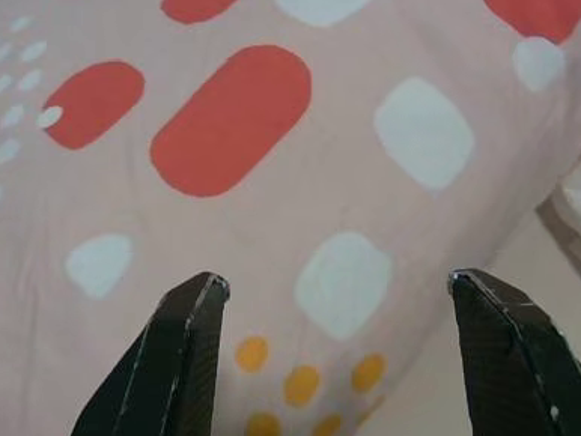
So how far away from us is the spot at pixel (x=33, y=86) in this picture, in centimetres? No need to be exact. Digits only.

29

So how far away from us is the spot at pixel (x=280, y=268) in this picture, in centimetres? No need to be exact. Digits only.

23

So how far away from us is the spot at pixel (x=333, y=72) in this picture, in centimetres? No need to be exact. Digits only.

25

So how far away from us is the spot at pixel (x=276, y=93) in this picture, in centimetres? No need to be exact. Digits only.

25

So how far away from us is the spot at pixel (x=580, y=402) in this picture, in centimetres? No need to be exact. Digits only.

7

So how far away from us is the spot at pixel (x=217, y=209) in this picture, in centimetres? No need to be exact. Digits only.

24

